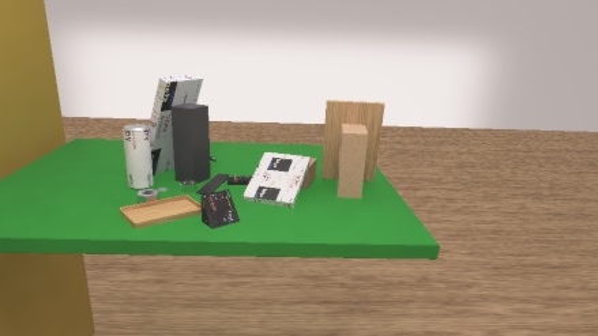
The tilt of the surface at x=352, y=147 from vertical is 0°.
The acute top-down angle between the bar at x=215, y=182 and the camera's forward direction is 9°.
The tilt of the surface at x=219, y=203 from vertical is 37°.
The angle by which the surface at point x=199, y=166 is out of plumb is 0°.
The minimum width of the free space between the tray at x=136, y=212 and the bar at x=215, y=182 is 4 centimeters.
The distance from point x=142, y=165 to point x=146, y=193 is 7 centimeters.
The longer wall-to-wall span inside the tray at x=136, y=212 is 13 centimeters.
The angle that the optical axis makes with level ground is 17°.
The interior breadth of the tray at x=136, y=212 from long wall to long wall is 8 centimeters.
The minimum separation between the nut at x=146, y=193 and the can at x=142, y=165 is 5 centimeters.
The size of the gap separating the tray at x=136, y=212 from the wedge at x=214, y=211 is 3 centimeters.
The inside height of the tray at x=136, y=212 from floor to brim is 1 centimeter.
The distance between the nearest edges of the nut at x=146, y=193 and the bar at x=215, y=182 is 8 centimeters.
